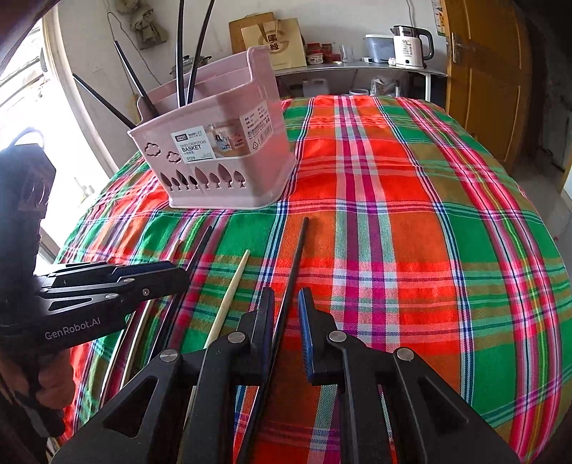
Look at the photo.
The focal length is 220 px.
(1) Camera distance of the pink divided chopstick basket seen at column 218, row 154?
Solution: 16.6 cm.
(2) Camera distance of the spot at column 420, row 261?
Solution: 12.9 cm.
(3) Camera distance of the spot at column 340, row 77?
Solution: 108.3 cm.
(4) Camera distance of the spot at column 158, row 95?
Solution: 18.8 cm.
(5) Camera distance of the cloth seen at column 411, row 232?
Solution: 14.4 cm.
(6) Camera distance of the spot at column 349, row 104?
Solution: 36.1 cm.
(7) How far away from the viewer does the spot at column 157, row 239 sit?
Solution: 20.4 cm.
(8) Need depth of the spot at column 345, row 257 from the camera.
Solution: 14.5 cm.
